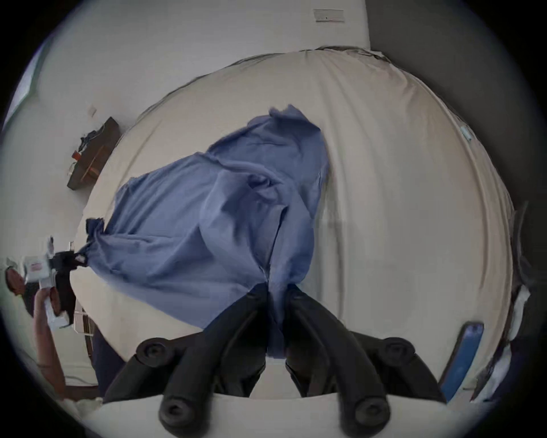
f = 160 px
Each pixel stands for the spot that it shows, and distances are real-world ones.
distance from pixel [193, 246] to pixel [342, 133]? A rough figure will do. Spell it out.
thirty-one centimetres
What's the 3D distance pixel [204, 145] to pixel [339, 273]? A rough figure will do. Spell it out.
thirty-seven centimetres
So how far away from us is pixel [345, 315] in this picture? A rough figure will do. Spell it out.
fifteen centimetres
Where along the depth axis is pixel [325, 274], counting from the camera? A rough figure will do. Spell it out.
eighteen centimetres
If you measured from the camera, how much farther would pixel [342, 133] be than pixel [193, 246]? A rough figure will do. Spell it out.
six centimetres
